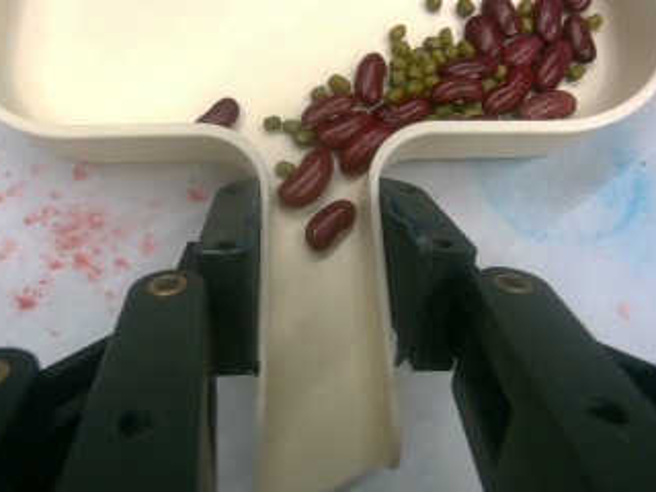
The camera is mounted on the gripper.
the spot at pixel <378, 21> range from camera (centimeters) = 12
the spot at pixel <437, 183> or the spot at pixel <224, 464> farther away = spot at pixel <437, 183>
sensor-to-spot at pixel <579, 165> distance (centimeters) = 12
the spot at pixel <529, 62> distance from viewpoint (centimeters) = 11
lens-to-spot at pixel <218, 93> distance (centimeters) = 11
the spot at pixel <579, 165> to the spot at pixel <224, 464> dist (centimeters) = 12
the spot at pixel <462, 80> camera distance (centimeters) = 11
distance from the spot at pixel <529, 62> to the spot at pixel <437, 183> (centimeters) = 4
